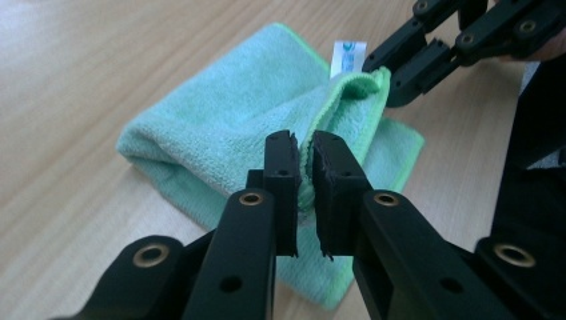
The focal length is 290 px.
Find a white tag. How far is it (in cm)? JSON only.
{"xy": [349, 56], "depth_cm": 17.6}
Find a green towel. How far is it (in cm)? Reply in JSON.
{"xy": [264, 92], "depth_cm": 16.7}
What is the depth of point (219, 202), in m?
0.145
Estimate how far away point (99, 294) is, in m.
0.051
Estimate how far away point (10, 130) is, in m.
0.155
